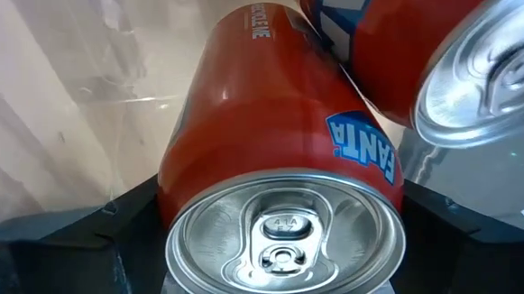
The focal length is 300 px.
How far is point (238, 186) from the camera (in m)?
0.062
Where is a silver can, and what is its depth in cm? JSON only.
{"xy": [287, 231], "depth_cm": 7.2}
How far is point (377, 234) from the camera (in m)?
0.075
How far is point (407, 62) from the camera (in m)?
0.069
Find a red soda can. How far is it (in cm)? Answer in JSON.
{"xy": [280, 179], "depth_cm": 6.2}
